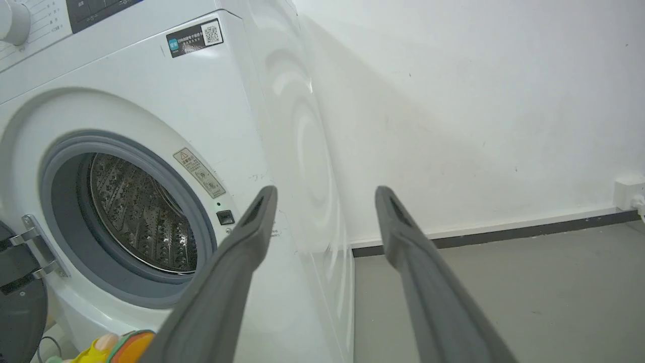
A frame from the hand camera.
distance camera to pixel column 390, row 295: 29.7 inches
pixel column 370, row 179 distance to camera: 32.8 inches
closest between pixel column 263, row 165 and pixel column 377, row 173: pixel column 263, row 165
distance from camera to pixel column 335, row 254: 24.2 inches
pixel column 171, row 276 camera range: 20.9 inches
